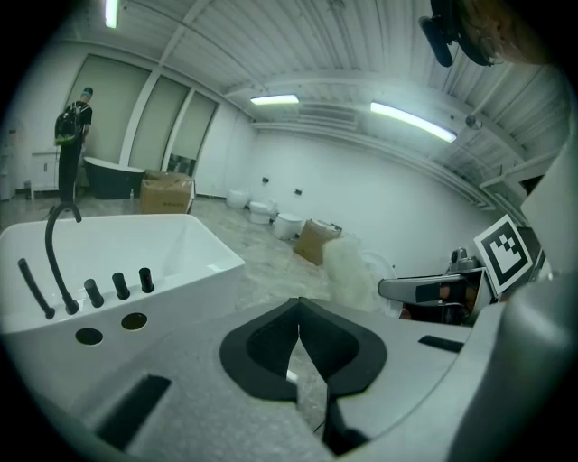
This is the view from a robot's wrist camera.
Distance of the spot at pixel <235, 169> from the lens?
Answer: 3.81 m
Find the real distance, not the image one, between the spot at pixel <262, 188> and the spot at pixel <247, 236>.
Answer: 2.02 m
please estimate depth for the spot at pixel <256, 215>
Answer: 3.16 m
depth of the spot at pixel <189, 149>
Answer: 2.57 m
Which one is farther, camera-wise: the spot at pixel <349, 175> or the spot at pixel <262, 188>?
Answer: the spot at pixel <262, 188>
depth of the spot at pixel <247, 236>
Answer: 2.36 m
